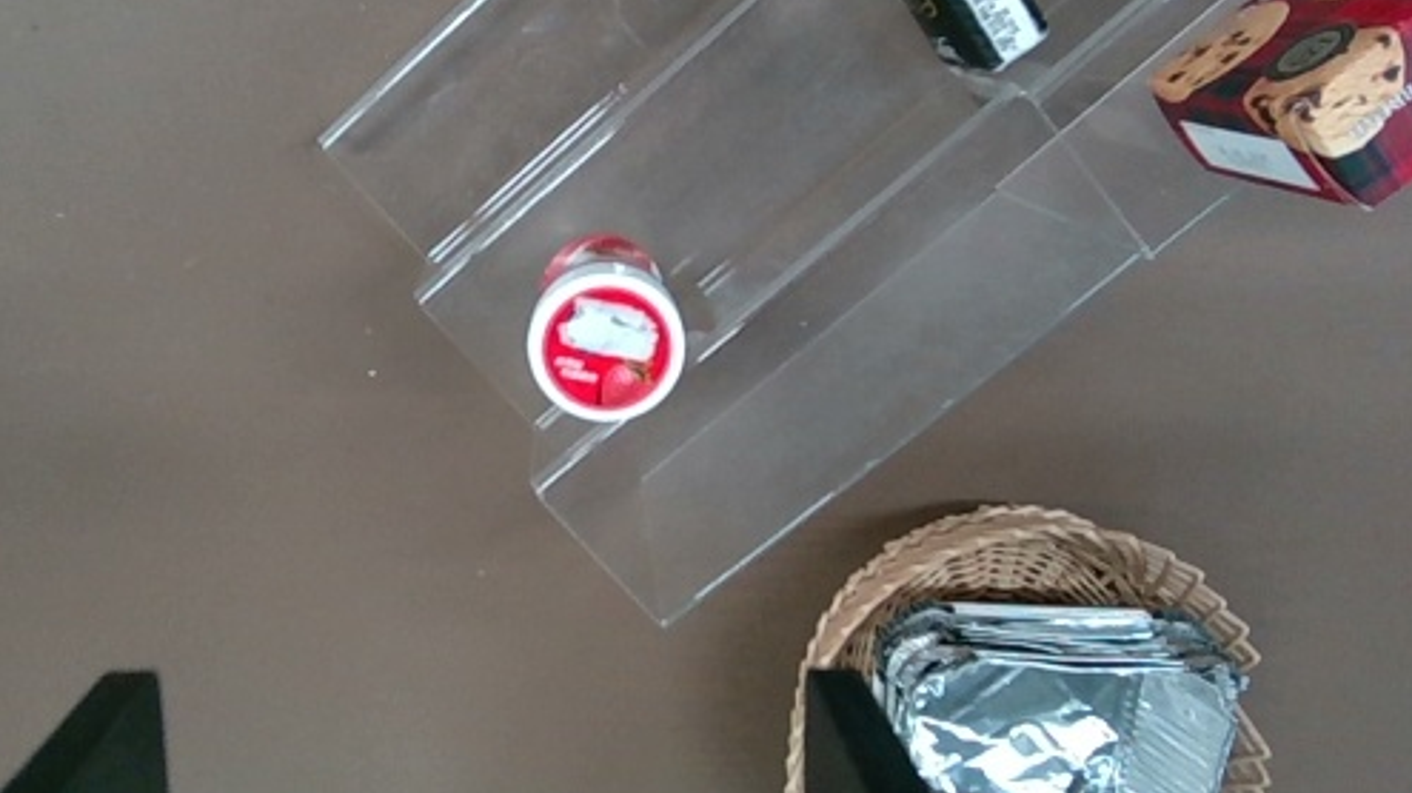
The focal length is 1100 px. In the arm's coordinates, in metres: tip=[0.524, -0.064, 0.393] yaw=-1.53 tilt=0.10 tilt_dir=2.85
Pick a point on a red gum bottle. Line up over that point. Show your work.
Red gum bottle: pixel (609, 332)
Going straight down, the gripper lands at: (553, 310)
Offset right in the image ≈ 0.019 m
Offset up in the image ≈ -0.008 m
Image right, in the arm's axes = (cos(yaw), sin(yaw)) = (cos(-1.53), sin(-1.53)) = (0.041, -0.999)
Image up, in the arm's axes = (-sin(yaw), cos(yaw)) = (0.999, 0.041)
Move = offset right · image right + offset up · image up = 0.019 · (0.041, -0.999) + (-0.008) · (0.999, 0.041) = (-0.007, -0.019) m
New position = tip + move = (0.524, -0.064) + (-0.007, -0.019) = (0.517, -0.083) m
Length of the move = √((-0.007)² + (-0.019)²) = 0.02025 m
Lined up already (within 0.02 m)? 0.02025 ≥ 0.02, so no
